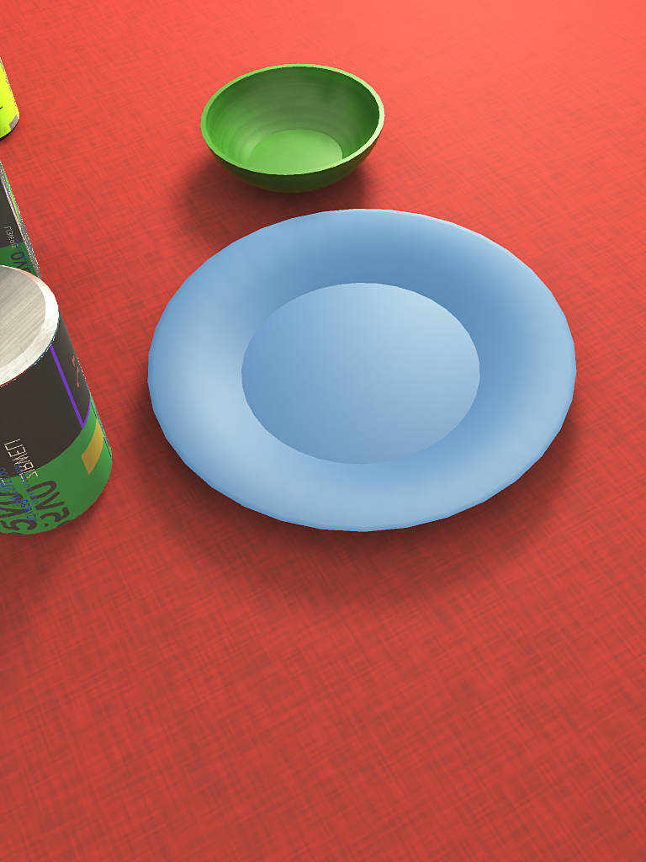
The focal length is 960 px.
Which is farther away in this picture, the bowl @ (293, 126) or the plate @ (362, 369)?

the bowl

State how much farther from the camera pixel (222, 399) is than pixel (533, 692). (Unit: centimetres)

roughly 9.1 cm

What's the range from the camera to pixel (199, 416) in centimetres?

roughly 48.0 cm

Looking at this photo, is pixel (362, 309) or pixel (29, 507) farther from where the picture was taken?

pixel (362, 309)

Looking at this photo, what's the depth of pixel (281, 312) in centimetres?

roughly 53.3 cm

How far does the bowl @ (293, 126) sit from pixel (199, 416) in centimetres?

roughly 24.9 cm

How far does the camera sit from pixel (189, 540) in centimetres?

roughly 45.2 cm

what's the real distance pixel (281, 312) to the plate @ (362, 369)
(Unit: centimetres)

roughly 6.1 cm

